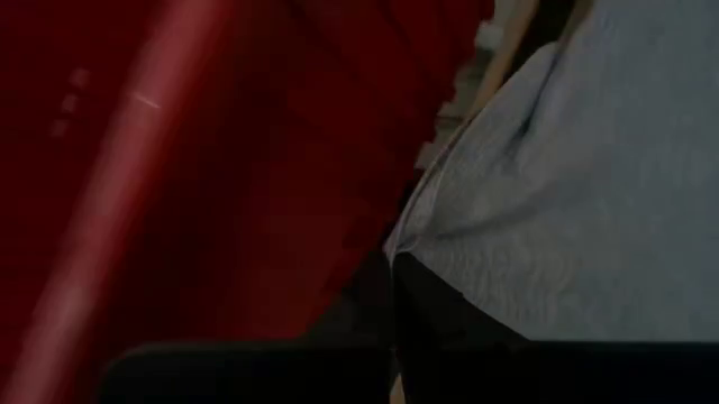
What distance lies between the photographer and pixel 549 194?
25.5cm

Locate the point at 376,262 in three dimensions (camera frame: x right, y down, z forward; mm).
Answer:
(4, 15, 95)

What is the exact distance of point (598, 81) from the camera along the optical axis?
0.25 meters

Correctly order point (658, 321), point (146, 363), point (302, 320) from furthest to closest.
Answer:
1. point (658, 321)
2. point (302, 320)
3. point (146, 363)

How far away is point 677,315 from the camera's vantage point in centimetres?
21.6

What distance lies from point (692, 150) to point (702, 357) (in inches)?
10.29

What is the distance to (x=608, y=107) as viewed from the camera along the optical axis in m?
0.25

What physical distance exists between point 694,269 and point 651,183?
0.06 metres

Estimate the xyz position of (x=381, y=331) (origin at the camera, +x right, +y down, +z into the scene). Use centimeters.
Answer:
(0.3, 2.1, 6.1)

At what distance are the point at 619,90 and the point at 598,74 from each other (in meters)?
0.02

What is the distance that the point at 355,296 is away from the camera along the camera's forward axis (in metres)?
0.07

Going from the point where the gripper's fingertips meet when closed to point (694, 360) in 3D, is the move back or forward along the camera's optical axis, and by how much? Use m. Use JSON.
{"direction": "back", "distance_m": 0.074}

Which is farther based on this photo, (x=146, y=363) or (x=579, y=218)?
(x=579, y=218)

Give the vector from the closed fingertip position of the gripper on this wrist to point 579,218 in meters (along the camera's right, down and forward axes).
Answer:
(0.138, -0.010, 0.138)

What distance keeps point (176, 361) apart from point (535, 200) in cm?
26.5

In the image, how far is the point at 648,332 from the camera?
0.22m

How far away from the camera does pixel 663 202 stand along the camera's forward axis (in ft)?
0.75

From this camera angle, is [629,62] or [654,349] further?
[629,62]

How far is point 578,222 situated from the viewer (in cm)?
24.7

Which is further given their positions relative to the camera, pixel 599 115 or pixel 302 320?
pixel 599 115

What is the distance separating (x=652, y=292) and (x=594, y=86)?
14.2 centimetres

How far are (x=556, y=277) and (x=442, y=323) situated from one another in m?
0.22

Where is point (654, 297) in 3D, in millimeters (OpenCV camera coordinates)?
(180, 57, 222)

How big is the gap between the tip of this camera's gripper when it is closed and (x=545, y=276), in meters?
0.18

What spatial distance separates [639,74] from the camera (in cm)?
24.4

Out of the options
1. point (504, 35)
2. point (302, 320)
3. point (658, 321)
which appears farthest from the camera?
point (504, 35)

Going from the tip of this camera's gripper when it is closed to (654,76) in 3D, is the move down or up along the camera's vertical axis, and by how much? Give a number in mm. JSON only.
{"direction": "up", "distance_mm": 105}
